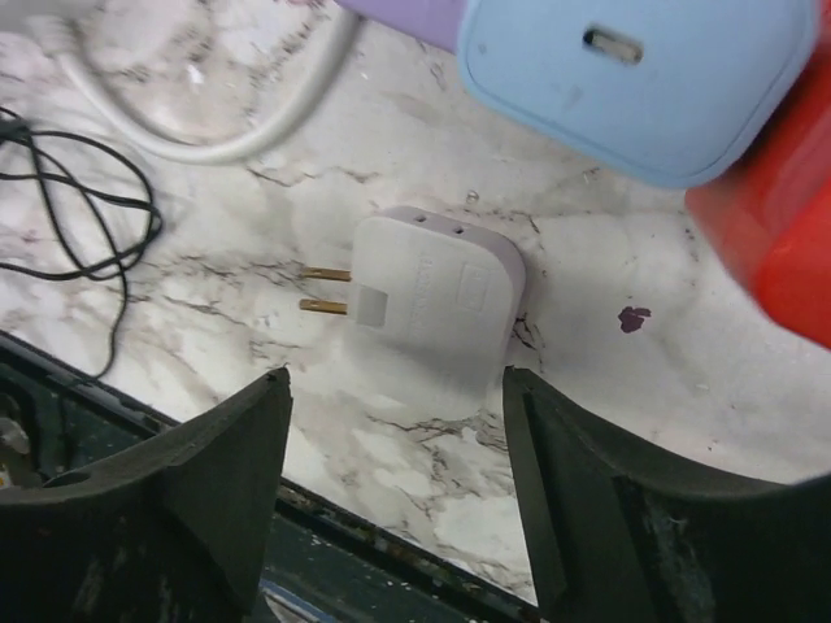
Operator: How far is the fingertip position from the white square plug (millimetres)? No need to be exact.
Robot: 27 millimeters
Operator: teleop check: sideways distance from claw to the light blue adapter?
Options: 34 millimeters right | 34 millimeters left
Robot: 34 millimeters right
